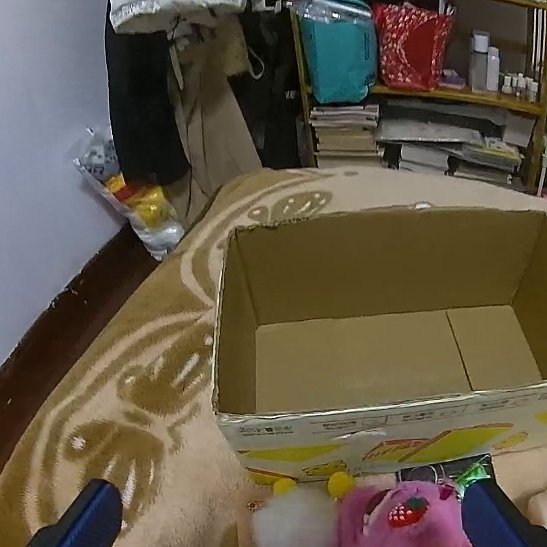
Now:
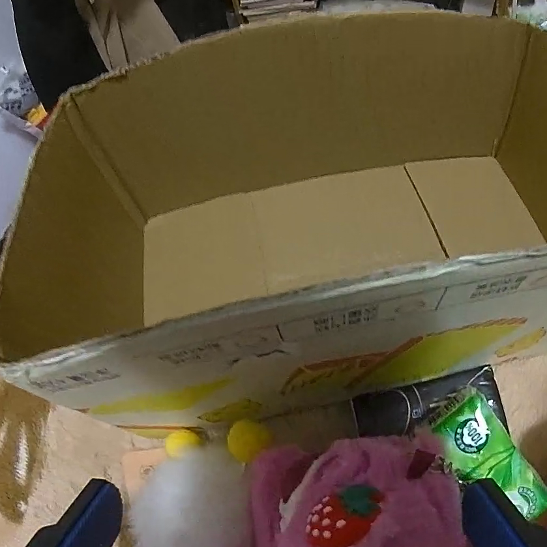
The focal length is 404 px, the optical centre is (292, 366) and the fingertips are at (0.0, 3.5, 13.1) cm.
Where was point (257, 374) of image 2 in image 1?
[356, 443]
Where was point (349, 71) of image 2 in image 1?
[418, 246]
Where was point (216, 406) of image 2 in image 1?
[318, 463]
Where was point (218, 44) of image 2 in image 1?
[340, 219]
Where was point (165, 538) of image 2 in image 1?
[285, 538]
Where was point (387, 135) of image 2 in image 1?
[437, 290]
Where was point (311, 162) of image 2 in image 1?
[382, 303]
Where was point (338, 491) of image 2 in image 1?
[405, 501]
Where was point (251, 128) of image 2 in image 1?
[347, 276]
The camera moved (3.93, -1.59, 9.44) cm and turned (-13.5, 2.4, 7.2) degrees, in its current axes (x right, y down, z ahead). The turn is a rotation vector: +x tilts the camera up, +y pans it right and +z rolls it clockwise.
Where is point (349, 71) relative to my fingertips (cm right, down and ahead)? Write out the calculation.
Same point in image 1: (418, 246)
Lens distortion: too large to triangulate
Estimated depth ≈ 15.8 cm
Right of the camera ≈ 2.8 cm
Down from the camera ≈ -14.5 cm
Offset = (right, down, depth) - fingertips = (2.8, -14.5, 15.8) - (0.0, 3.5, 13.1) = (2.8, -18.0, 2.7) cm
Is that point where the fingertips would close? no
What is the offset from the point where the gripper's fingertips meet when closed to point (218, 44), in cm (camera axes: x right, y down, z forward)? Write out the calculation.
Same point in image 1: (340, 219)
Lens distortion: too large to triangulate
Estimated depth ≈ 13.5 cm
Right of the camera ≈ -3.3 cm
Down from the camera ≈ -14.4 cm
Offset = (right, down, depth) - fingertips = (-3.3, -14.4, 13.5) - (0.0, 3.5, 13.1) = (-3.3, -17.9, 0.4) cm
Is that point where the fingertips would close? no
